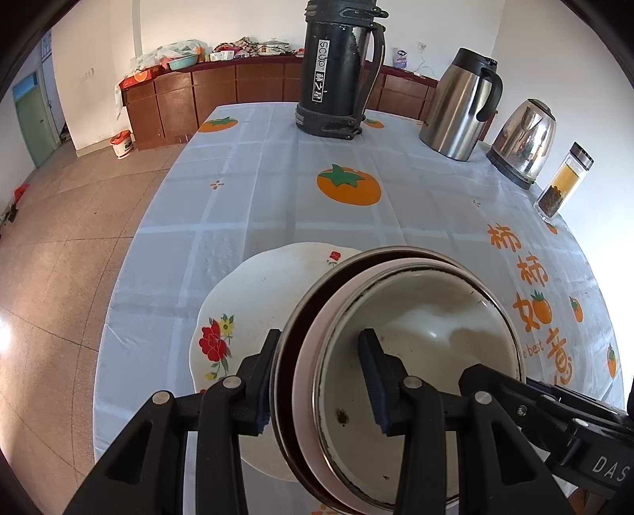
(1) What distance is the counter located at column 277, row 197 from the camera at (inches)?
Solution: Maybe 11.5 in.
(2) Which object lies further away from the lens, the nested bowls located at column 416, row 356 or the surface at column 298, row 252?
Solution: I think the surface at column 298, row 252.
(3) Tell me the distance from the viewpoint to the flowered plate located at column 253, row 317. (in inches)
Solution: 7.1 in from the camera.
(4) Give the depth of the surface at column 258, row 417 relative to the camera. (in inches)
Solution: The surface at column 258, row 417 sits about 2.6 in away.
